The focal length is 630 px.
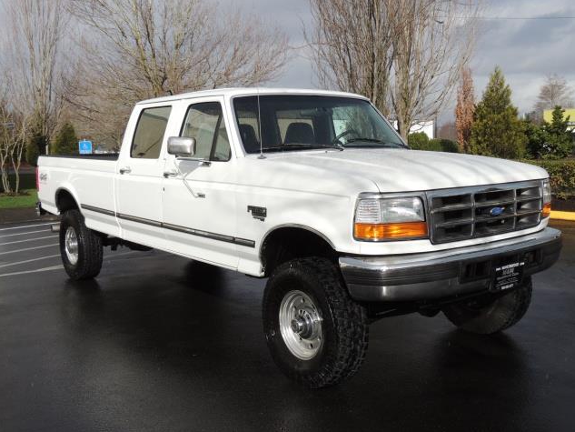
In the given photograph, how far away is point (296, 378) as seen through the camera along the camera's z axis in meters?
4.30

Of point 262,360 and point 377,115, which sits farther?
point 377,115

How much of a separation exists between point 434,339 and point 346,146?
177 centimetres

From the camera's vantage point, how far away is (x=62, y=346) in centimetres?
528

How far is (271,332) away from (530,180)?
2157mm

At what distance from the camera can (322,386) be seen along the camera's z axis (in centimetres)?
417

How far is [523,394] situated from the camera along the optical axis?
4.12m

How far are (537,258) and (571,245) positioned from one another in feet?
19.5

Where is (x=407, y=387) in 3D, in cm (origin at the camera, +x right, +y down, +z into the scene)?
(81, 116, 428)

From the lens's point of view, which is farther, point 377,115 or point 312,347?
point 377,115

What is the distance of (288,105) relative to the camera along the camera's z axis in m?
5.36

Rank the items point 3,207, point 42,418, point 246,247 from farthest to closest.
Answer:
point 3,207 → point 246,247 → point 42,418

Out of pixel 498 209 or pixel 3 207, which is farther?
pixel 3 207

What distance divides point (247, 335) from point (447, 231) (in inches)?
87.2

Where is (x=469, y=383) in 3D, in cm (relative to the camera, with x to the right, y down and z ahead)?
(124, 115, 433)

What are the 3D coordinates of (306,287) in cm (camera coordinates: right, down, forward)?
(13, 48, 419)

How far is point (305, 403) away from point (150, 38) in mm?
14538

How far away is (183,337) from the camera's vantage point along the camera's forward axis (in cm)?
549

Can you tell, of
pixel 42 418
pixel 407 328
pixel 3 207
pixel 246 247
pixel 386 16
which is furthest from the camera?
pixel 3 207

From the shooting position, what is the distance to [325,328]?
13.4 feet

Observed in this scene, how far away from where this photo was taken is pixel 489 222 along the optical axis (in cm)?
427

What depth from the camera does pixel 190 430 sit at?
3692 mm

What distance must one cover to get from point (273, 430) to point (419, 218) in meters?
1.53
